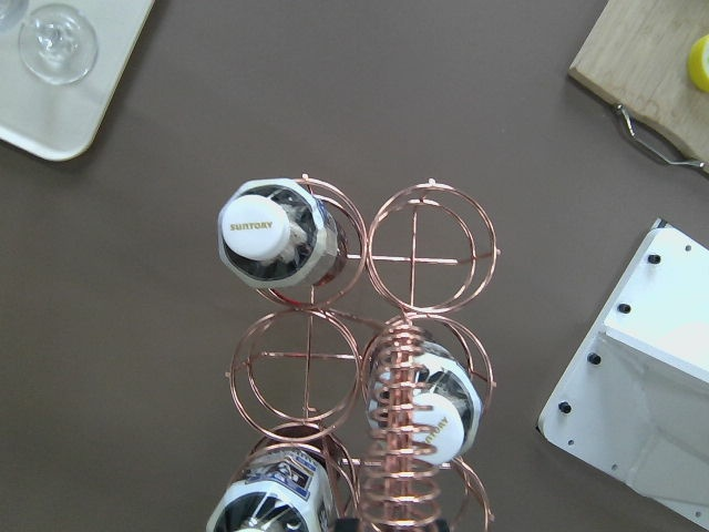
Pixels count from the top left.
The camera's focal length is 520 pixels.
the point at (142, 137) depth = 47 cm
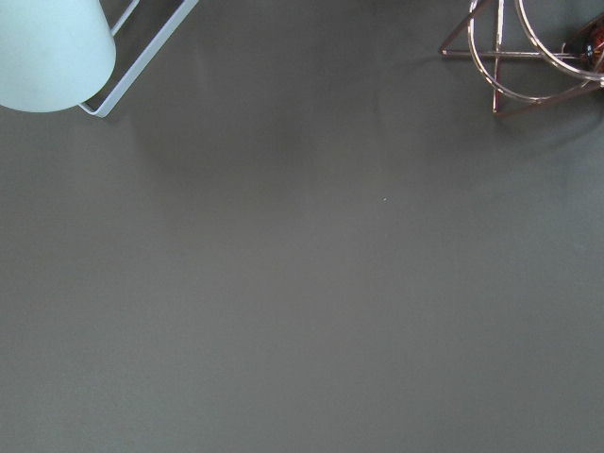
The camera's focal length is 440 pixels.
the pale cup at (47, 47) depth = 21 cm
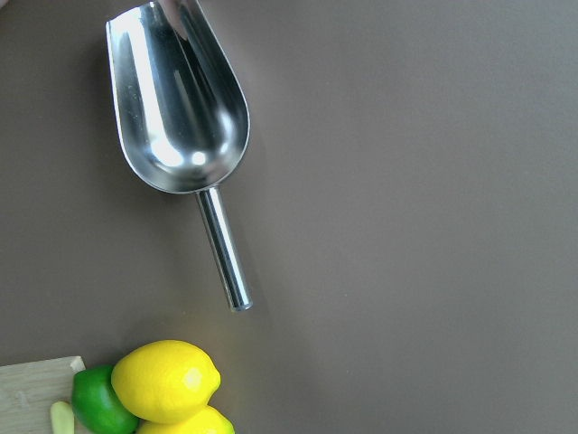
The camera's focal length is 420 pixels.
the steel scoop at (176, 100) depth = 32 cm
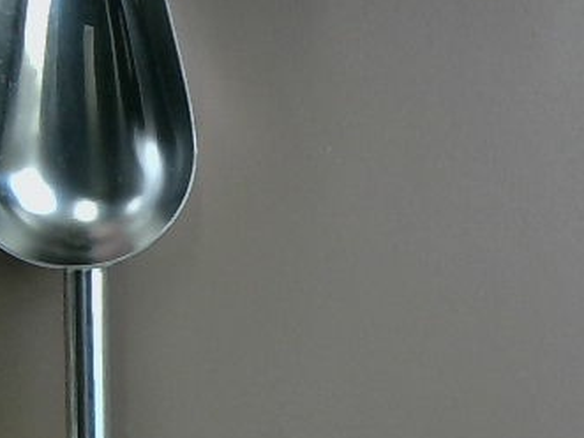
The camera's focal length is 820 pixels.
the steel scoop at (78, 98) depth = 37 cm
